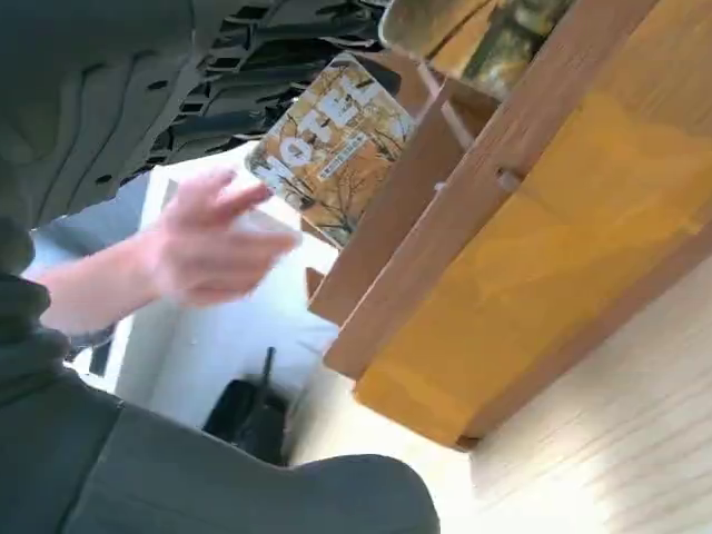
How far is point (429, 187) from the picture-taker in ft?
0.52

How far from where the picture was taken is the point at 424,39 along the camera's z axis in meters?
0.10

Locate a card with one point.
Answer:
(330, 147)

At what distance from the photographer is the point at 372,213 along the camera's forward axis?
6.58 inches

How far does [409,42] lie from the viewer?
0.10 meters
